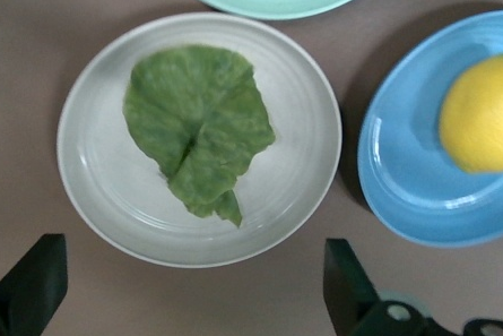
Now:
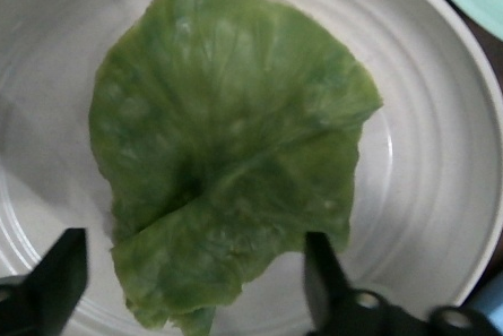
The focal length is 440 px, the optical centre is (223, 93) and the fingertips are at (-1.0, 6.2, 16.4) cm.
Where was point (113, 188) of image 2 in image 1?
[156, 160]
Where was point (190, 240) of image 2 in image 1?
[198, 165]
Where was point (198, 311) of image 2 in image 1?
[224, 198]
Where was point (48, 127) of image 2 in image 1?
[115, 145]
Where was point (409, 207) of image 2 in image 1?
[300, 103]
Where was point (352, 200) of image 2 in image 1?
[266, 114]
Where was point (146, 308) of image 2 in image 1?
[196, 206]
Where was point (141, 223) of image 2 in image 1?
[175, 169]
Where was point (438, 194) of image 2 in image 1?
[307, 92]
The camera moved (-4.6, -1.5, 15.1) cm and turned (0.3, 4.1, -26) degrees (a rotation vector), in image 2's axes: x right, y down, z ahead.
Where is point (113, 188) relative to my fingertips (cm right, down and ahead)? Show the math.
In image 1: (156, 160)
Lens distortion: small
Without the rotation = (156, 160) rotated by (-0.3, -4.1, 26) degrees = (101, 119)
Parallax in y = 119 - 188 = -69 px
Pixels from centre = 119 - 93 = 26 px
Depth = (focal length × move down - pixels from centre × move ahead) / parallax = (440 × (-1.5) - 26 × 15.1) / (-69) = (-660 - 392.6) / (-69) = -1052.6 / (-69) = 15.3 cm
Right of the camera = (x - centre x) × depth / focal length = (113 - 223) × 15.3 / 440 = -3.8 cm
Down from the camera = (y - centre y) × depth / focal length = (188 - 93) × 15.3 / 440 = 3.3 cm
From the fingertips = (right, down, depth) - fingertips = (-3.8, 3.3, 15.3) - (-1.0, 6.2, 16.4) = (-2.8, -2.9, -1.1) cm
Would the fingertips close on that exact spot? no
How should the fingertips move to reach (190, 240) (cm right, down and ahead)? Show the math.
In image 1: (198, 165)
Lens distortion: small
Without the rotation = (198, 165) rotated by (-0.3, -4.1, 26) degrees = (137, 142)
Parallax in y = 142 - 240 = -98 px
Pixels from centre = 142 - 93 = 49 px
Depth = (focal length × move down - pixels from centre × move ahead) / parallax = (440 × (-1.5) - 49 × 15.1) / (-98) = (-660 - 739.9) / (-98) = -1399.9 / (-98) = 14.3 cm
Right of the camera = (x - centre x) × depth / focal length = (190 - 223) × 14.3 / 440 = -1.1 cm
Down from the camera = (y - centre y) × depth / focal length = (240 - 93) × 14.3 / 440 = 4.8 cm
From the fingertips = (right, down, depth) - fingertips = (-1.1, 4.8, 14.3) - (-1.0, 6.2, 16.4) = (-0.1, -1.4, -2.1) cm
Would the fingertips close on that exact spot? maybe
